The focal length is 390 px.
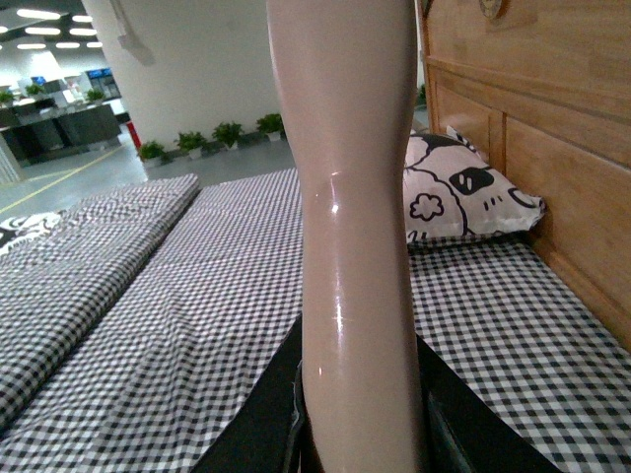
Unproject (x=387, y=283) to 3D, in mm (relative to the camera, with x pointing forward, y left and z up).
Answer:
(79, -14, -8)

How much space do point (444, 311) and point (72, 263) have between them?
38.04 inches

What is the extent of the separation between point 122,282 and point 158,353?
1.090ft

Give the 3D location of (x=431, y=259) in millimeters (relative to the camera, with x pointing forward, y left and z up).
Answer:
(868, -256, -40)

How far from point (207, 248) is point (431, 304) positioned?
0.694 metres

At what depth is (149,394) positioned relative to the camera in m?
0.666

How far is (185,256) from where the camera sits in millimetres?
1138

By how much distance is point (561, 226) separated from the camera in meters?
0.696

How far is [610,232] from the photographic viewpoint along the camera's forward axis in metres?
0.568

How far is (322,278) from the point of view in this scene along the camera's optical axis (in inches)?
3.21

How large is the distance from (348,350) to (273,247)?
104.4 centimetres

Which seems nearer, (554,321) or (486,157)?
(554,321)

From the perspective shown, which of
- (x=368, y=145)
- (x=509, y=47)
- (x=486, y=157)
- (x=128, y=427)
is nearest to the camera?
(x=368, y=145)

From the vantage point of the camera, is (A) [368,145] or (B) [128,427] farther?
(B) [128,427]

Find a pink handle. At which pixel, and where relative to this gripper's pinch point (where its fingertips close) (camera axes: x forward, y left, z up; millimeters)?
(360,246), offset (-19, -1, 21)

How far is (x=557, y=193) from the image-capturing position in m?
0.688

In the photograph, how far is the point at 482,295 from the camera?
2.362 ft

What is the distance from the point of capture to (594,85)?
1.800 ft
